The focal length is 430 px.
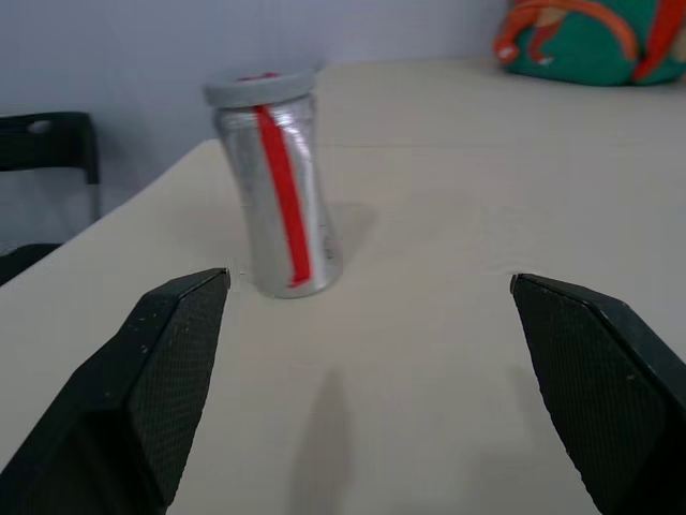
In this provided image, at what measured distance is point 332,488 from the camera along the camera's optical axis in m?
0.131

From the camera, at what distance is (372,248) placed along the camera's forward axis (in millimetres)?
245

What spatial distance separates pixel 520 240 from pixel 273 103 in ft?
0.500

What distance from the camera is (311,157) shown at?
0.209 m

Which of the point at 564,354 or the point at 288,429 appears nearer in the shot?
the point at 564,354

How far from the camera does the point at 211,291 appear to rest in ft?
0.296

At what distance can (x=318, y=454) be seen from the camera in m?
0.142

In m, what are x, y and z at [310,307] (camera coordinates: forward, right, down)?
(0.205, -0.016, 0.023)

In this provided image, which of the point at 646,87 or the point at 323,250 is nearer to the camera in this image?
the point at 323,250

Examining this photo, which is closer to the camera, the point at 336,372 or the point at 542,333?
the point at 542,333

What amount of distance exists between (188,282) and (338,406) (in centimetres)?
9.3

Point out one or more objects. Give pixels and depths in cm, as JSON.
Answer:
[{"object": "jar", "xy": [277, 182], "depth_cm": 20.2}]

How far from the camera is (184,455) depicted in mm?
72

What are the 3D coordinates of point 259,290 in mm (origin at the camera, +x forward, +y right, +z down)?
(220, -43, 16)

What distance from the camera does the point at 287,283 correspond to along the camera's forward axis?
8.52 inches

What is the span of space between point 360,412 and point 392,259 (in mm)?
99

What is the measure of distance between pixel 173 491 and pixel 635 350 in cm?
7.6

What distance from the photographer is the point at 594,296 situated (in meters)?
0.079
